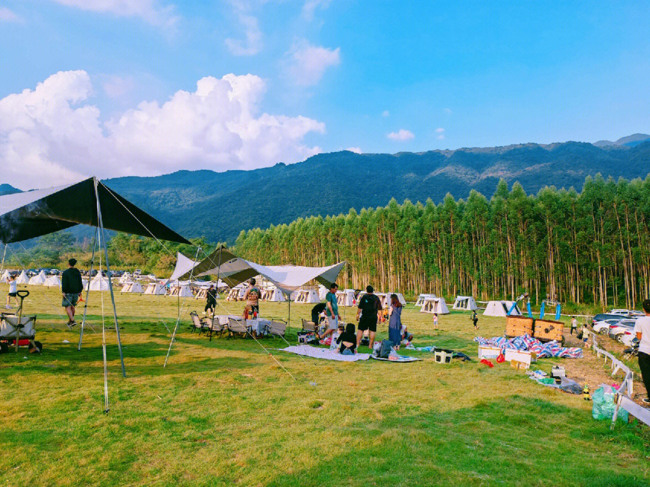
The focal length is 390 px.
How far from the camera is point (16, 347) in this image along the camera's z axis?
7.54m

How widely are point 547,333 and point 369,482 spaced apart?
1013cm

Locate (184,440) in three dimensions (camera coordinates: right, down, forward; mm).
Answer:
(-1398, 1958, 3875)

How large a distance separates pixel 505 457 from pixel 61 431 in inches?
173

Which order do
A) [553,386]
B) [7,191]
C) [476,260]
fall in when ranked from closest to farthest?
[553,386]
[7,191]
[476,260]

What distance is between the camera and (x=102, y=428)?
4070 millimetres

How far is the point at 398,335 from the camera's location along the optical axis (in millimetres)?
10398

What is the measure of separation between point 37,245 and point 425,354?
1189 cm

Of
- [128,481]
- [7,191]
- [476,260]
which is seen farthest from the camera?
[476,260]

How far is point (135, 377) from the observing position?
621 cm

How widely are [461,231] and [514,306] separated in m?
13.6

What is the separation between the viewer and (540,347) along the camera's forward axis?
10023 millimetres

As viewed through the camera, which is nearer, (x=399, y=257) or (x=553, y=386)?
(x=553, y=386)

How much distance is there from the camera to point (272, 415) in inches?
186

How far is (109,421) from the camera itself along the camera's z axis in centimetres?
427

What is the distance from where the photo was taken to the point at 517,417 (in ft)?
16.1

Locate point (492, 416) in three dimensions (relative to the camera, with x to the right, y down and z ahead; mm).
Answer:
(2129, 2194, 4949)

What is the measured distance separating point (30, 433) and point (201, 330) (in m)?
8.76

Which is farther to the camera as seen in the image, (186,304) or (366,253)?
(366,253)

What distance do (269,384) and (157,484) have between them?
324 cm

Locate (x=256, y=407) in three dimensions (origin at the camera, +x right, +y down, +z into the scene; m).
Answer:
(-0.89, 2.10, 5.01)

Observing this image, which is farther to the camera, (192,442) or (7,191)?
(7,191)

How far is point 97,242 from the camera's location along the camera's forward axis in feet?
31.5
